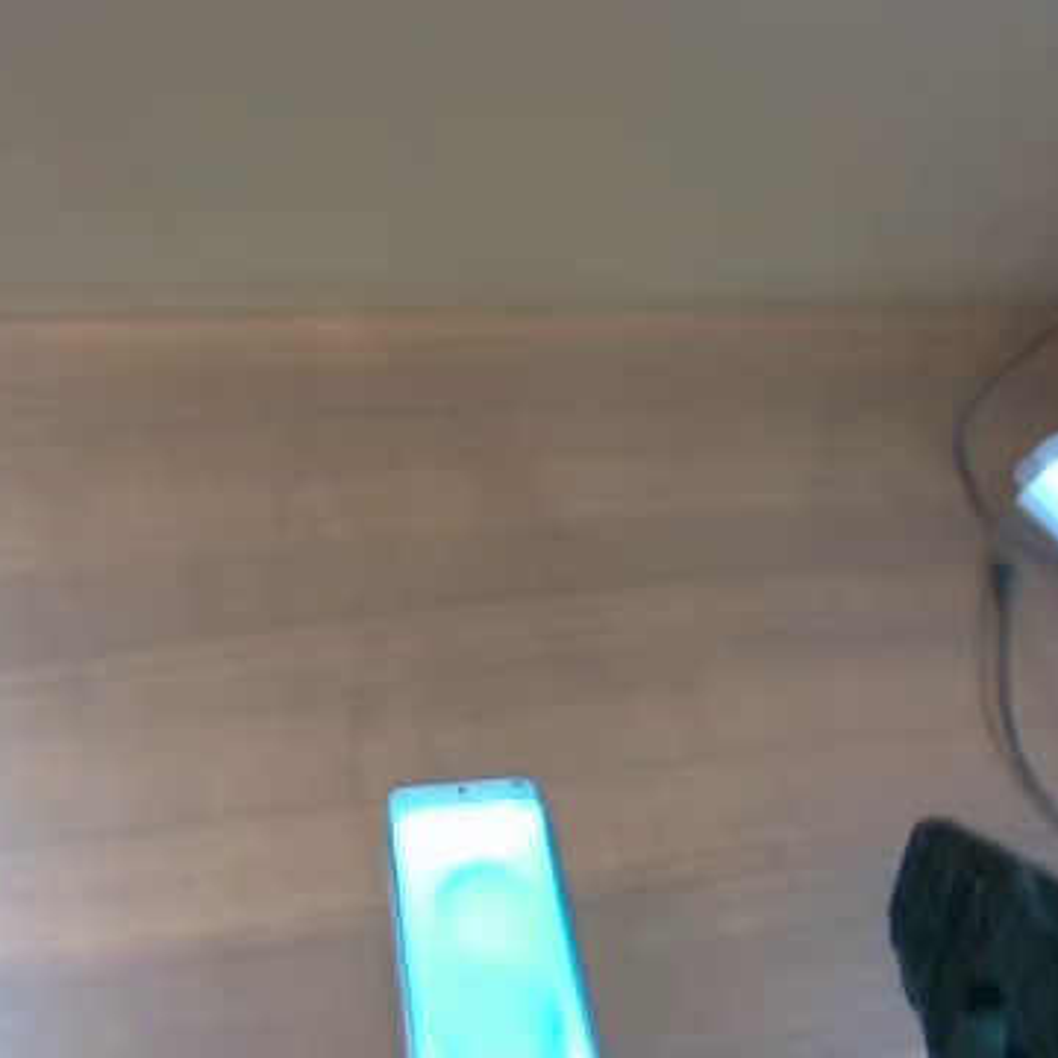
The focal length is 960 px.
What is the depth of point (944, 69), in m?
0.566
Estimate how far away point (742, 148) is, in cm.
58.5
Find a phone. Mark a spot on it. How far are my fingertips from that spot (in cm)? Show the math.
Where the fingertips would meet: at (427, 868), depth: about 9.5 cm
Phone: at (498, 1003), depth: about 36.9 cm
Forward = object depth - fingertip depth = 36.9 - 9.5 = 27.4 cm
Right of the fingertips: about 2.5 cm
Down from the fingertips: about 15.0 cm
Straight-line distance = sqrt(forward^2 + right^2 + down^2) = sqrt(27.4^2 + 2.5^2 + 15.0^2) = 31.3 cm
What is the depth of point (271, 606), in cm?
47.7
